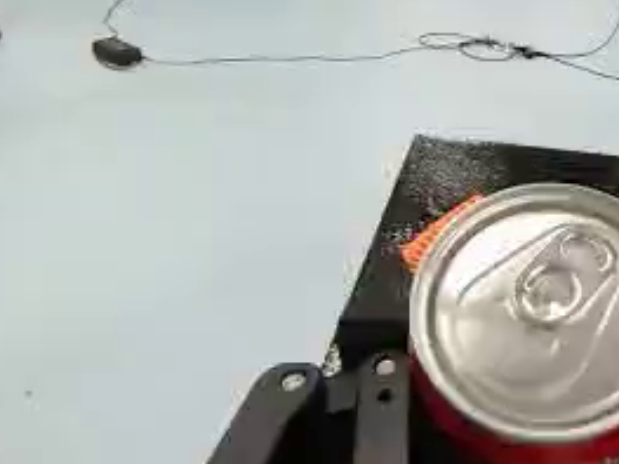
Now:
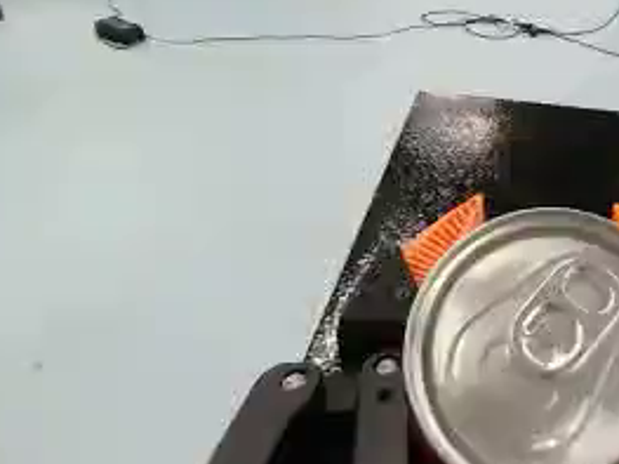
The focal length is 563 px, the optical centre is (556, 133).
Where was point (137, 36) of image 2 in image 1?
[135, 57]
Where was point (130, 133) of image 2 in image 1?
[125, 155]
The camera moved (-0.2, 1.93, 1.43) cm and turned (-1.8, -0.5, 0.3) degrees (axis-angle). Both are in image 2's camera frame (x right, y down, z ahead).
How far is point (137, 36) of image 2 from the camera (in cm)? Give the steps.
In image 1: (135, 57)
Lens distortion: small
Without the rotation = (135, 57) rotated by (1.8, 0.5, -0.3) degrees = (140, 42)
Parallax in y = 42 − 36 = 6 px, too small to triangulate
Depth by eye ≈ 206.4 cm
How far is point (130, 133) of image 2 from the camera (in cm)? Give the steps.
In image 1: (125, 155)
Lens distortion: small
Without the rotation = (125, 155) rotated by (1.8, 0.5, -0.3) degrees = (133, 139)
Parallax in y = 139 − 133 = 6 px, too small to triangulate
Depth by eye ≈ 161.6 cm
